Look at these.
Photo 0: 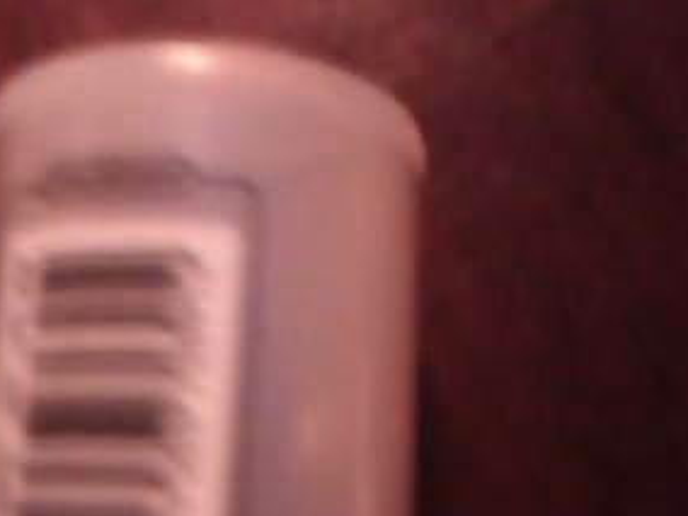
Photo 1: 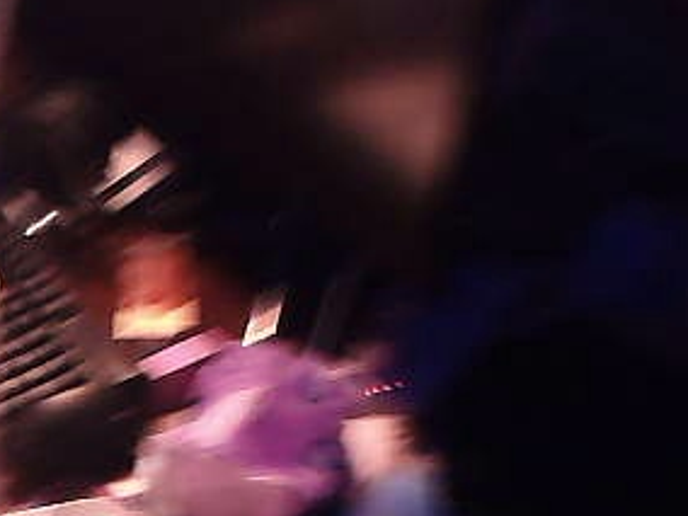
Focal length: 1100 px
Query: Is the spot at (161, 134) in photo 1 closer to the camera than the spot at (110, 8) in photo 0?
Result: no
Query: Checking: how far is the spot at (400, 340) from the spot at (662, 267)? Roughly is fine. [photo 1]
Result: 25 cm
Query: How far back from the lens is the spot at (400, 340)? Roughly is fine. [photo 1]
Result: 87 cm
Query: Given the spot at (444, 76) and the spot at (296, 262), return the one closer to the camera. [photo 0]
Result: the spot at (296, 262)
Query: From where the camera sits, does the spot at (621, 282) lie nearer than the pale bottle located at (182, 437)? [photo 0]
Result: no
